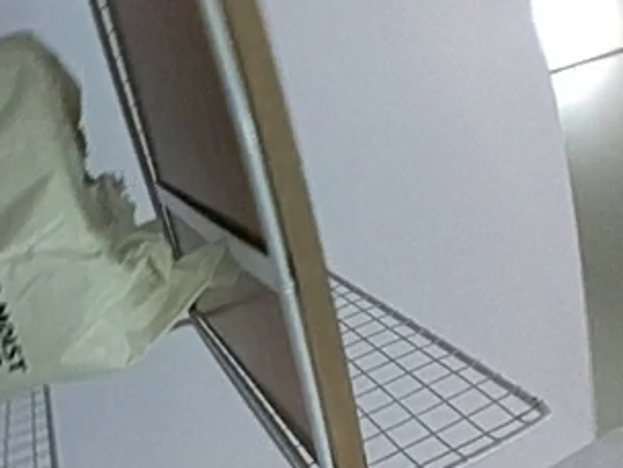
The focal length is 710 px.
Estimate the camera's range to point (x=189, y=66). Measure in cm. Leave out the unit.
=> 19.6
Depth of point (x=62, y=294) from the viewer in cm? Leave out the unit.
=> 16.6
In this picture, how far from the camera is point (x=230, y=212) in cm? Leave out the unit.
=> 21.0
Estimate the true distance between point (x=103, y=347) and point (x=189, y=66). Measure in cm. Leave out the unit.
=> 8.3
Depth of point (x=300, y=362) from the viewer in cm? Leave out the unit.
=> 18.3
